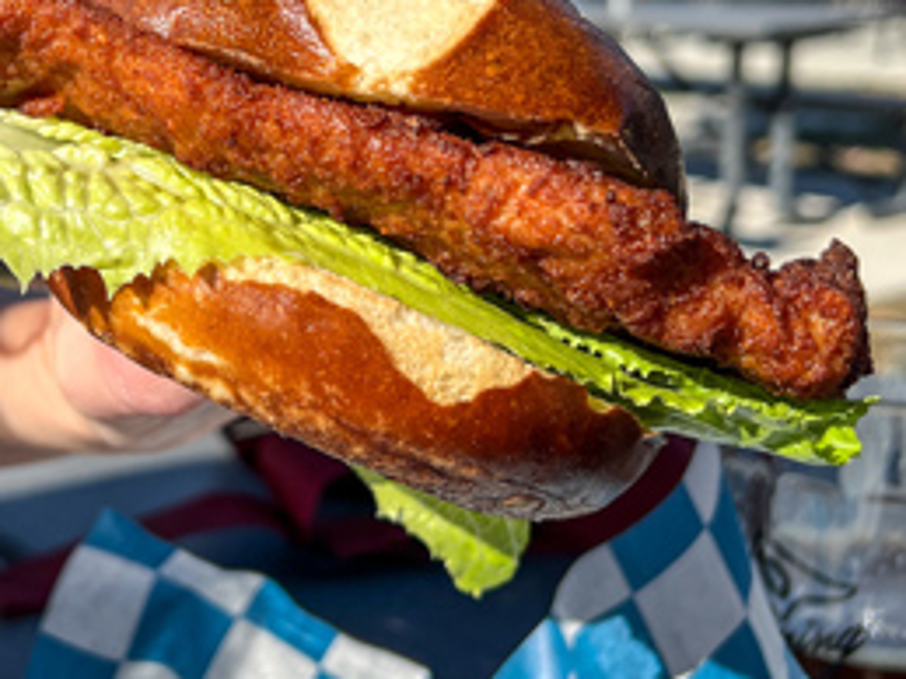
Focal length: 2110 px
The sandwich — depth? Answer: Approx. 16.8 inches.
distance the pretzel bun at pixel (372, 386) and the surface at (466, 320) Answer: Approx. 1.0 inches.
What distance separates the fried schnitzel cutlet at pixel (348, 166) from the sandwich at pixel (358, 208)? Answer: Approx. 0.5 inches.
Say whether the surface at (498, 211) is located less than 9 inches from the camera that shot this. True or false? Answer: False.
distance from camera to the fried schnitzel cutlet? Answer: Approx. 16.5 inches.
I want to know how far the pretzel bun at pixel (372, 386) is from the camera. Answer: Approx. 16.5 inches.
